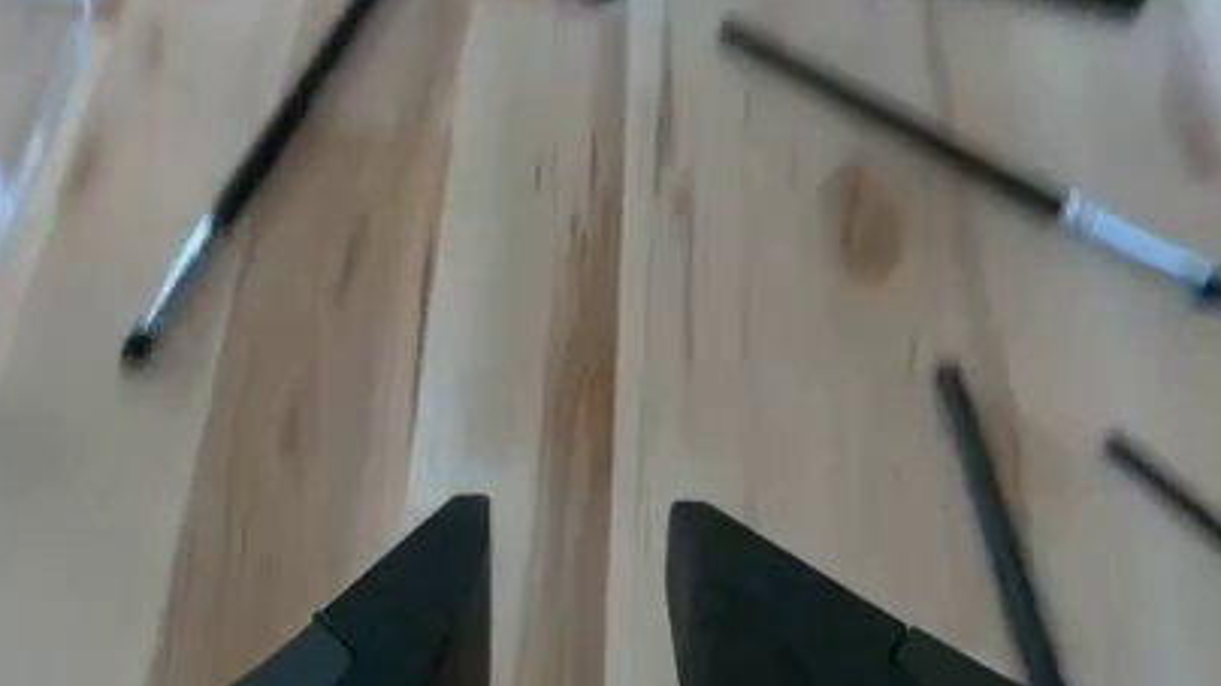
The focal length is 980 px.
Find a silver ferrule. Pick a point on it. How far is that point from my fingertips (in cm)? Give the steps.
Where the fingertips would meet: at (599, 552), depth ~ 11.0 cm
Silver ferrule: at (1089, 219), depth ~ 26.0 cm
Ahead = object depth - fingertip depth = 26.0 - 11.0 = 15.0 cm
Right of the fingertips ~ 14.5 cm
Down from the fingertips ~ -6.2 cm
Straight-line distance = sqrt(ahead**2 + right**2 + down**2) = sqrt(15.0**2 + 14.5**2 + (-6.2)**2) = 21.8 cm
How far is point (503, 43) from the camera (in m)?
0.261
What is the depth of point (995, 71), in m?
0.282
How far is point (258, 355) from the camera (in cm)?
21.4
